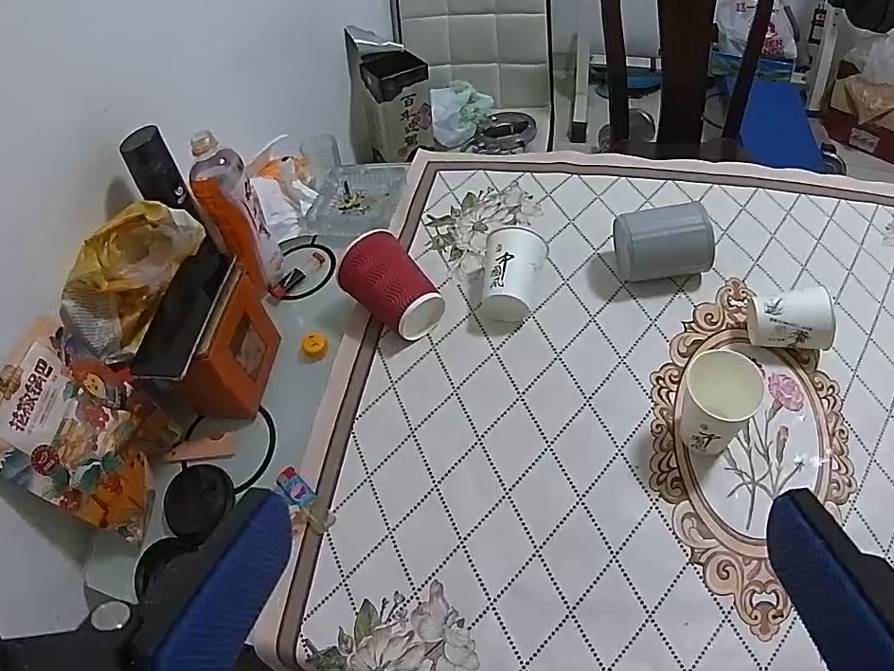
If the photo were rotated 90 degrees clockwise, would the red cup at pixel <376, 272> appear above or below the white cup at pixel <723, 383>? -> above
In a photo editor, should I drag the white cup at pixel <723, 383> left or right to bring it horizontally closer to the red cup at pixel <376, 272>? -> left
